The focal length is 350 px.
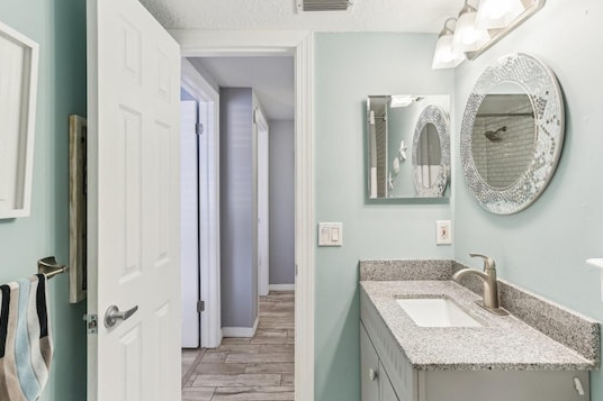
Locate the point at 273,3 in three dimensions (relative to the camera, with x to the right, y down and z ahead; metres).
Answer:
(-0.12, -0.85, 1.51)

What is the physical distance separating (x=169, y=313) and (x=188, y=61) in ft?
5.18

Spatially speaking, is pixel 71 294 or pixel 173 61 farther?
pixel 173 61

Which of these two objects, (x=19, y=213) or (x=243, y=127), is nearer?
(x=19, y=213)

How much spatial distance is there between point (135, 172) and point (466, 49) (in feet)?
4.38

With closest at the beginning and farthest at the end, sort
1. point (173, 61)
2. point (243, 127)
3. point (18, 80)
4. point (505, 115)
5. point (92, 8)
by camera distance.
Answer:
point (18, 80)
point (92, 8)
point (505, 115)
point (173, 61)
point (243, 127)

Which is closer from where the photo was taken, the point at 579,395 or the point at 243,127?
the point at 579,395

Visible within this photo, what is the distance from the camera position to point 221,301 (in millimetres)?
3203

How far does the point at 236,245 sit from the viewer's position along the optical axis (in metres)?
3.17

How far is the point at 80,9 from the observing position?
1214mm

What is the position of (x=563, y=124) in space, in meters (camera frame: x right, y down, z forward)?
(0.78, -0.23, 1.02)

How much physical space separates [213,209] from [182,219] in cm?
26

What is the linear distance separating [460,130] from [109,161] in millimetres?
1483

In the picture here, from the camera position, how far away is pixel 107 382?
1.14m

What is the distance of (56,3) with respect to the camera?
1.10 m

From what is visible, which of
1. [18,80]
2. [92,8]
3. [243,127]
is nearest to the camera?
[18,80]

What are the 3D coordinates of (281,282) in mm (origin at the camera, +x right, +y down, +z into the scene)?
(-259, 1092, 4775)

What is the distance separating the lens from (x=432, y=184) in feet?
5.86

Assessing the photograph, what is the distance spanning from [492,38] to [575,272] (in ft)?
3.04

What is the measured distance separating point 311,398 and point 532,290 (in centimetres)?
117

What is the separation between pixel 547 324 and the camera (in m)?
1.10

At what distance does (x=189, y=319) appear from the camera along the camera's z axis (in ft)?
9.80

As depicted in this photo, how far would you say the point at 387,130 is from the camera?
177 cm
